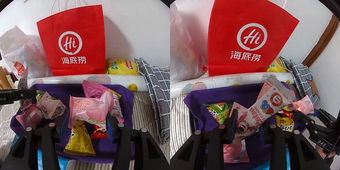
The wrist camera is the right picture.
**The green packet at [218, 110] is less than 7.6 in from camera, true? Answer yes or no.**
yes

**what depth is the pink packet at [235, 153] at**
The pink packet at [235, 153] sits about 99 mm away.

